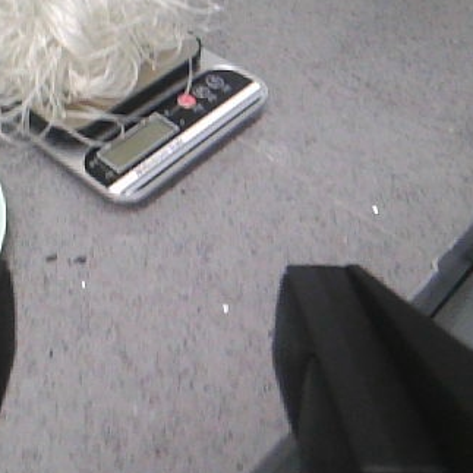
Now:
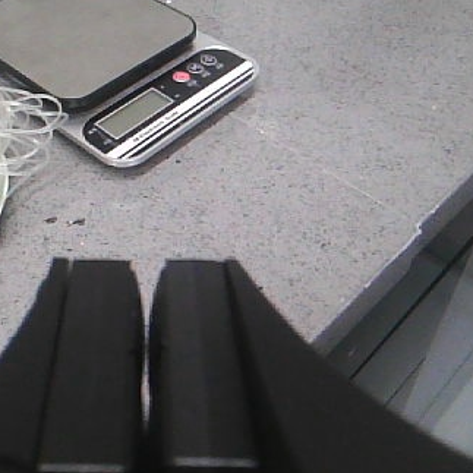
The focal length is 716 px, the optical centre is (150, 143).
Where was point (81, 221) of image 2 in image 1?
[82, 259]
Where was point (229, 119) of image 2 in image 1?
[236, 144]
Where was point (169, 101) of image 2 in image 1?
[173, 129]
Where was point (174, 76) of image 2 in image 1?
[179, 101]
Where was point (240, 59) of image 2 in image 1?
[248, 80]
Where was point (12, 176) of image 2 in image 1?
[10, 208]
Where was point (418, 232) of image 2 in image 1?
[434, 269]
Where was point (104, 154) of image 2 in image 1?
[106, 188]
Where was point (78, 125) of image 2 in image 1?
[79, 156]
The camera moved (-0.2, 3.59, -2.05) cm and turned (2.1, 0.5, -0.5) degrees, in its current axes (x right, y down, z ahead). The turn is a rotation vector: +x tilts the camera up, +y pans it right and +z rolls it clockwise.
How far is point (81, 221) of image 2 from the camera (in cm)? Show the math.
In image 1: (82, 259)
Lens distortion: small
Corrected for the turn = (82, 259) rotated by (-2.1, -0.5, 0.5) degrees = (74, 286)
Shift in y = 286 − 221 = 65 px
Pixels from centre = 286 − 143 = 143 px
Depth = (focal length × move down − pixels from centre × move ahead) ÷ shift = (716 × 3.59 − 143 × (-2.05)) ÷ 65 = (2570.44 − (-293.15)) ÷ 65 = 2863.59 ÷ 65 = 44.1 cm
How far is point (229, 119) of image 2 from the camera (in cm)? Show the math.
In image 1: (236, 144)
Lens distortion: small
Corrected for the turn = (236, 144) rotated by (-2.1, -0.5, 0.5) degrees = (230, 171)
Shift in y = 171 − 119 = 52 px
Pixels from centre = 171 − 143 = 28 px
Depth = (focal length × move down − pixels from centre × move ahead) ÷ shift = (716 × 3.59 − 28 × (-2.05)) ÷ 52 = (2570.44 − (-57.4)) ÷ 52 = 2627.84 ÷ 52 = 50.5 cm
